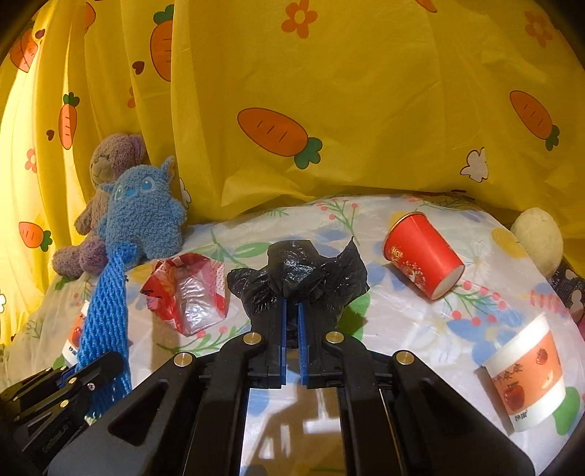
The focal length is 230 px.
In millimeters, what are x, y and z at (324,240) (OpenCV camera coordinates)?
(53, 0, 344)

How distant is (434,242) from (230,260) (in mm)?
278

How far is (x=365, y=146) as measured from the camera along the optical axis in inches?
12.92

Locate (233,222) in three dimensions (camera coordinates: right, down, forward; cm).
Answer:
(-10.7, -3.3, 41.8)

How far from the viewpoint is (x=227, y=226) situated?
0.41 m

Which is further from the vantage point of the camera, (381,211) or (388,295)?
(381,211)

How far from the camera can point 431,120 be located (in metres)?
0.24

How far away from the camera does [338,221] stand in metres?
0.36

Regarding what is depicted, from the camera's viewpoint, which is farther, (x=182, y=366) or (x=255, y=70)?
(x=255, y=70)

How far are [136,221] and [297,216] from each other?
292 millimetres

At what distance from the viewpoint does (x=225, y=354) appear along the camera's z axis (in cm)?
6.9

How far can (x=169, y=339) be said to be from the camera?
8.65 inches

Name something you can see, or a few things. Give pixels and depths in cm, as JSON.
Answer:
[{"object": "yellow carrot-print cloth", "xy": [329, 91], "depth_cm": 29.9}]

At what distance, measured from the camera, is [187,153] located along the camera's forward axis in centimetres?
33.2

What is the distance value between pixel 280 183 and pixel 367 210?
0.17 m

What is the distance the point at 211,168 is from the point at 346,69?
265 mm

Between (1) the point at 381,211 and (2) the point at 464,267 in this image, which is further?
(1) the point at 381,211

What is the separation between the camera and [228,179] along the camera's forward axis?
381 millimetres
